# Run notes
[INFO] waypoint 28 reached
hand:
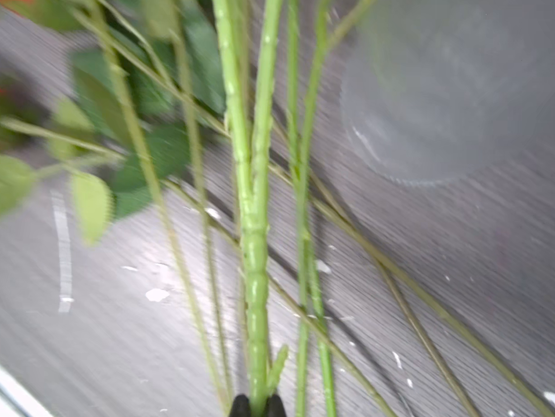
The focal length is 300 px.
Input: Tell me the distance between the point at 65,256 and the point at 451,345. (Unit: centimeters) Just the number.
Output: 24.8
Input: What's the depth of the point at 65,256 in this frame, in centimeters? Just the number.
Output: 19.9
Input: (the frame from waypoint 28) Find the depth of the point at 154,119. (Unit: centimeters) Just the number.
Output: 18.9
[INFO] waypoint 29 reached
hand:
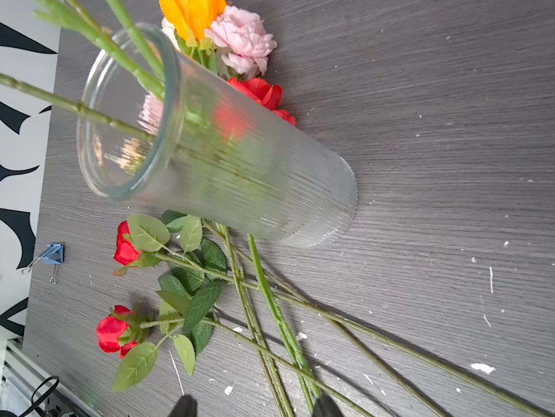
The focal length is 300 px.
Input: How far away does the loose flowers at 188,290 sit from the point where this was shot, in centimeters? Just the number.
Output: 33.9
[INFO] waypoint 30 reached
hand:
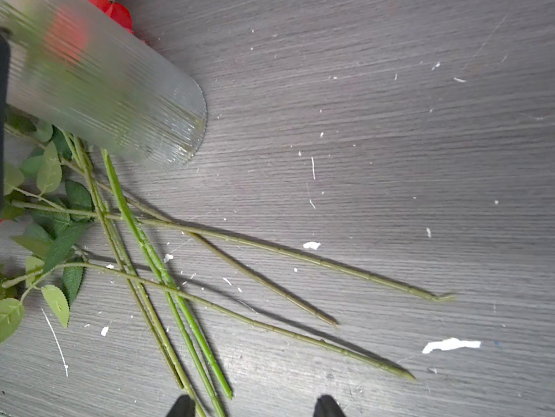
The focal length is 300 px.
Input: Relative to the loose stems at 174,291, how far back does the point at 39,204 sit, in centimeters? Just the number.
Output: 7.3
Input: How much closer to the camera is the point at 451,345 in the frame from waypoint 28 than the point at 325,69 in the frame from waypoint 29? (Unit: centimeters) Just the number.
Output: 14.0
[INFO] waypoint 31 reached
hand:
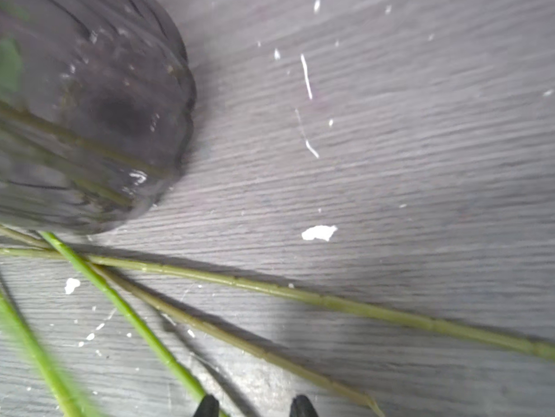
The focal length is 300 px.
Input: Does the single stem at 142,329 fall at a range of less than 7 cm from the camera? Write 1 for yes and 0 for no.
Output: 0
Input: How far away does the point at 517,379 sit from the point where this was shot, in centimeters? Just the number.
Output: 9.4
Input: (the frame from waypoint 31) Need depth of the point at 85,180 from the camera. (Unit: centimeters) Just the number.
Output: 10.4
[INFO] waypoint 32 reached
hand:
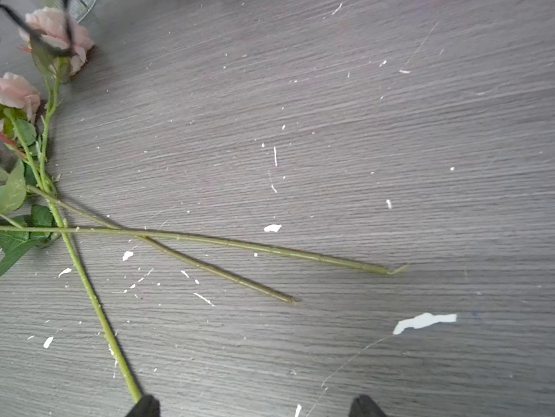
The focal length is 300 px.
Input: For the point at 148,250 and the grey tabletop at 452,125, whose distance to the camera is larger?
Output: point at 148,250
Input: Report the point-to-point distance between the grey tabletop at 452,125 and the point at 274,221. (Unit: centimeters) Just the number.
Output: 13.4
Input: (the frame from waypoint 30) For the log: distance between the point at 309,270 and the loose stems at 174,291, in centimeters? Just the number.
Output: 11.7
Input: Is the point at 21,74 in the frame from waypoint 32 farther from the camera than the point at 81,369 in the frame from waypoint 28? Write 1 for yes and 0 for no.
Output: 1
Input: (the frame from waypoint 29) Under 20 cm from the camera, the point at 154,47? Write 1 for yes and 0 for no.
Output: 1
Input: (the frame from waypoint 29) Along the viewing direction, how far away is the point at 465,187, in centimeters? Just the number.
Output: 23.4
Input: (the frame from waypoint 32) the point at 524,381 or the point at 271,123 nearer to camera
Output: point at 524,381
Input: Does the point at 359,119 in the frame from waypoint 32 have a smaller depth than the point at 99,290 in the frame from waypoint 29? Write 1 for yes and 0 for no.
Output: 1
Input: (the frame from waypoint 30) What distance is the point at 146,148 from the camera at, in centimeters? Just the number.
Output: 23.6
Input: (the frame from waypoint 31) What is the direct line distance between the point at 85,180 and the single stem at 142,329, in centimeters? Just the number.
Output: 7.0
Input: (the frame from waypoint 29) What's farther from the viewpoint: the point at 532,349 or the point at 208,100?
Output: point at 532,349
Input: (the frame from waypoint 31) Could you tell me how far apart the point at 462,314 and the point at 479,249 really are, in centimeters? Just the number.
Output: 2.1
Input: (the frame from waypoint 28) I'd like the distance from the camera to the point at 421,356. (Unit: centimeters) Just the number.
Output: 16.8
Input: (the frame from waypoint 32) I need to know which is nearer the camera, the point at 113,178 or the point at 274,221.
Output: point at 274,221
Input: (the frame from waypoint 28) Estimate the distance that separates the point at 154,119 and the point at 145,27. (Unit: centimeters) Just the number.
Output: 4.5
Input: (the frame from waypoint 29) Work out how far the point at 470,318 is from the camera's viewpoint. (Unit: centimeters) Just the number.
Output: 21.9
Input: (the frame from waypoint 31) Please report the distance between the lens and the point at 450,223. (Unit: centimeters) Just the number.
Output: 10.4
